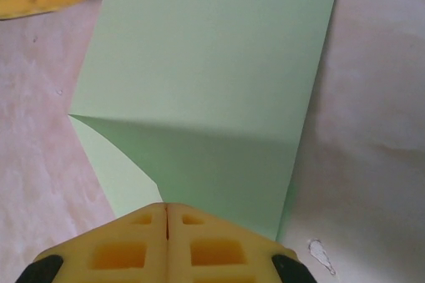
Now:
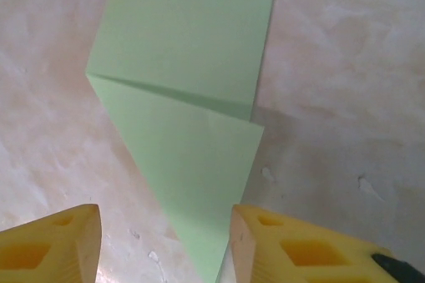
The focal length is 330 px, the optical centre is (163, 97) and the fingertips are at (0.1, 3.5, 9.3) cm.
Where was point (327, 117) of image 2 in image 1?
[422, 167]
